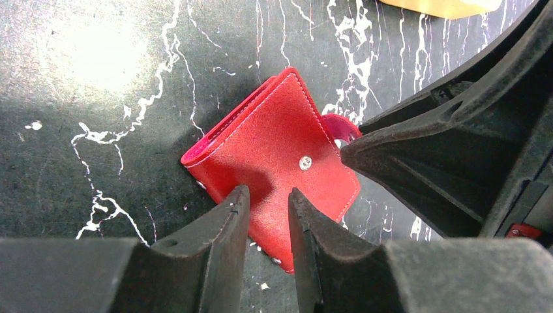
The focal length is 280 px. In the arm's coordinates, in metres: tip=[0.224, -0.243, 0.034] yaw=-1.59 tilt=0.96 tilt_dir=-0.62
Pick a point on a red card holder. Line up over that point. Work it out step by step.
Red card holder: at (269, 150)
Spot straight below the gripper: (259, 190)
Error right in the picture ≈ 0.005 m
Error up in the picture ≈ 0.022 m
Picture right, in the arm's axes = (cos(yaw), sin(yaw)) = (cos(-1.59), sin(-1.59)) = (-0.019, -1.000)
Picture up, in the arm's axes = (-sin(yaw), cos(yaw)) = (1.000, -0.019)
Move = error right × picture right + error up × picture up = 0.005 × (-0.019, -1.000) + 0.022 × (1.000, -0.019) = (0.022, -0.005) m
New position = tip + move = (0.224, -0.243) + (0.022, -0.005) = (0.246, -0.248) m
Length of the move = √(0.022² + (-0.005)²) = 0.023 m
Lined up before moving (within 0.02 m)? 0.023 ≥ 0.02, so no
